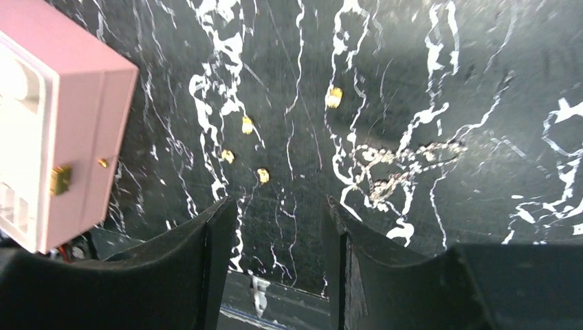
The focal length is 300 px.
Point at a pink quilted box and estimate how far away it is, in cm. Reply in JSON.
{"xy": [67, 79], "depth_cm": 23.0}
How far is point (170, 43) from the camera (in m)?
0.27
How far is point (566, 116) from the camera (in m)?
0.18
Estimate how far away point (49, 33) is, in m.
0.26
